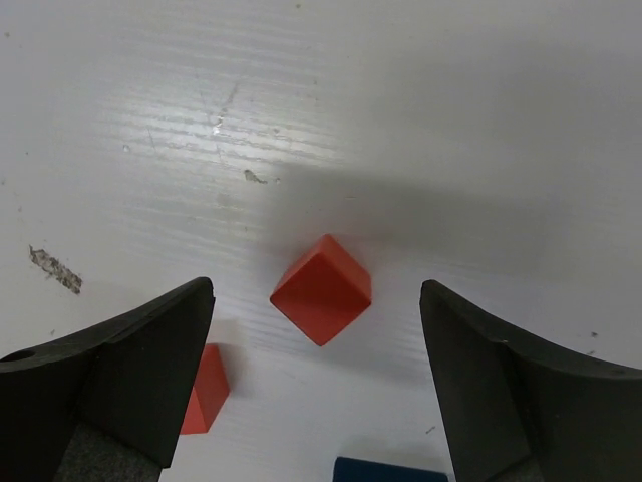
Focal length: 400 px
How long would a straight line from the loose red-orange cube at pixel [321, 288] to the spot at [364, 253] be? 34 mm
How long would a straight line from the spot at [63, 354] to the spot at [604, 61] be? 193 mm
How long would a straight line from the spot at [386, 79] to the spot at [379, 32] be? 18 mm
